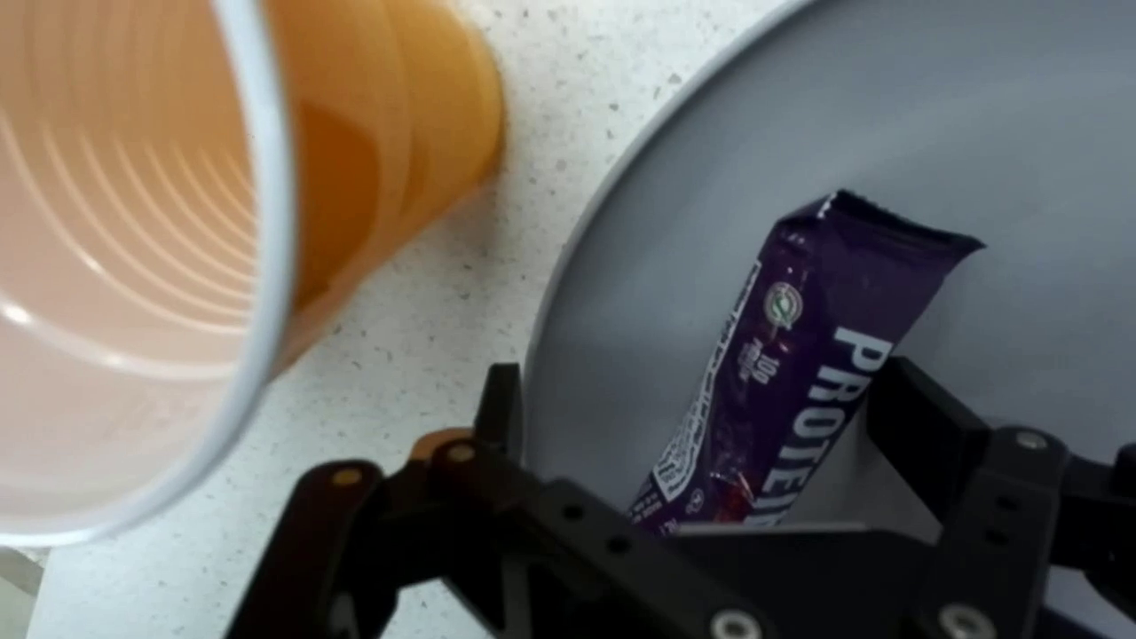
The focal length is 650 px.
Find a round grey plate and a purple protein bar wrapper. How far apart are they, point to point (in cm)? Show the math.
Round grey plate: at (612, 356), depth ≈ 17.6 cm
Purple protein bar wrapper: at (781, 390), depth ≈ 14.3 cm
Difference across the image ≈ 3.6 cm
Depth difference = 17.6 - 14.3 = 3.3 cm
Straight-line distance = sqrt(difference across the image^2 + depth difference^2) = sqrt(3.6^2 + 3.3^2) = 4.9 cm
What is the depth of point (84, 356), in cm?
10.2
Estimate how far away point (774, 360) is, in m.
0.14
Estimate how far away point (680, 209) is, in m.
0.16
